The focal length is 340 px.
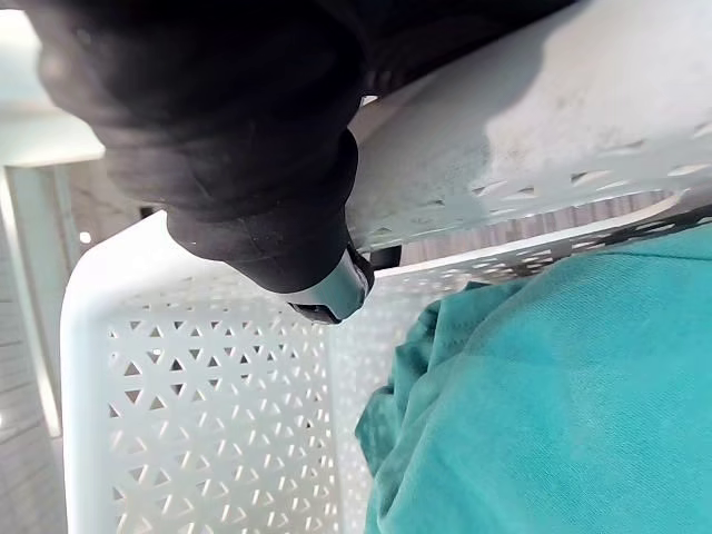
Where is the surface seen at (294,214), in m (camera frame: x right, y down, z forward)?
(-0.010, -0.012, 0.063)

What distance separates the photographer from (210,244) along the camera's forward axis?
0.066 meters

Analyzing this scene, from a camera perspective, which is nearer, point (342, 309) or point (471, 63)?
point (471, 63)

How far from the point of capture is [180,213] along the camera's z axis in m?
0.062

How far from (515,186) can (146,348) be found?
0.161 m

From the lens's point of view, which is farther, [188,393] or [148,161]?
[188,393]

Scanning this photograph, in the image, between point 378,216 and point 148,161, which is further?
point 378,216

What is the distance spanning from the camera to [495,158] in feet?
0.223

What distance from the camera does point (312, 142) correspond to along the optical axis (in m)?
0.055

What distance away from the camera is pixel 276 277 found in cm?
7.5

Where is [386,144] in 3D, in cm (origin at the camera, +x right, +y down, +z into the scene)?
(0.9, -2.8, 7.2)

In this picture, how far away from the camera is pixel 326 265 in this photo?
0.078 m

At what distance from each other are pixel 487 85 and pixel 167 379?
17.2cm

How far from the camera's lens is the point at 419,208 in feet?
0.261

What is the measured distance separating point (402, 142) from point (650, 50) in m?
0.041

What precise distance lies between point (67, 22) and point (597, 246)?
161mm

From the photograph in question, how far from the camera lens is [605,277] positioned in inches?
3.82

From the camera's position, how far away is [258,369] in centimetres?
20.6

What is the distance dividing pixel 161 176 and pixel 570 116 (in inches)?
2.81

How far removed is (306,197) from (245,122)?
0.017m

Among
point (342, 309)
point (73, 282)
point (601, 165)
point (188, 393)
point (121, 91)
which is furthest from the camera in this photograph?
point (188, 393)

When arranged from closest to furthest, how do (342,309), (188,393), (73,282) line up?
1. (342,309)
2. (73,282)
3. (188,393)

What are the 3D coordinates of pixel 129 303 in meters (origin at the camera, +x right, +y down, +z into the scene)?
(-0.088, 0.010, 0.138)
